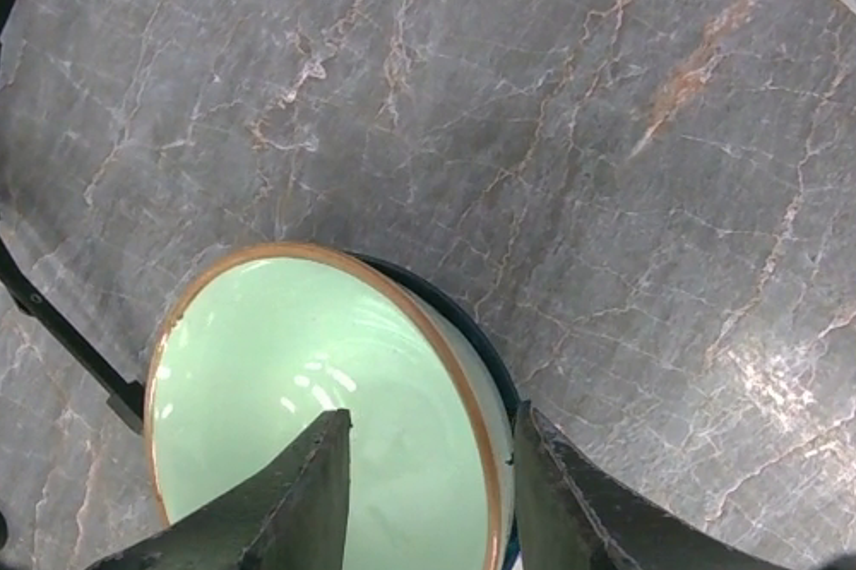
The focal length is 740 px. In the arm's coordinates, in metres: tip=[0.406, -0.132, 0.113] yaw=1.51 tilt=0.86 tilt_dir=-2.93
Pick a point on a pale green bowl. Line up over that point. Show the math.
Pale green bowl: at (300, 338)
Going straight down, the gripper lands at: (465, 406)
Offset right in the picture ~ -0.054 m
Offset up in the picture ~ 0.014 m
Picture right, in the arm's axes = (cos(yaw), sin(yaw)) = (cos(1.51), sin(1.51)) = (0.061, 0.998)
Picture up, in the arm's axes = (-sin(yaw), cos(yaw)) = (-0.998, 0.061)
Move = offset right * picture right + offset up * picture up = -0.054 * (0.061, 0.998) + 0.014 * (-0.998, 0.061) = (-0.017, -0.053) m
Target = tip + move = (0.406, -0.132) + (-0.017, -0.053) = (0.389, -0.185) m
Distance to move = sqrt((-0.017)**2 + (-0.053)**2) = 0.056 m
Lined up before the move (within 0.02 m)? 0.056 >= 0.02, so no
